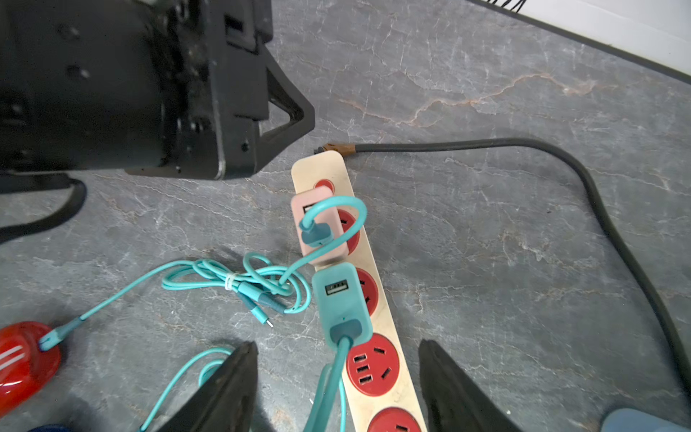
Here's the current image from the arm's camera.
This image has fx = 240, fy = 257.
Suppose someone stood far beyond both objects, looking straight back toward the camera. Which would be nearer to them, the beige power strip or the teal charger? the beige power strip
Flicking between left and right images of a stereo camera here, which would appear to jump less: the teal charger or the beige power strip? the beige power strip
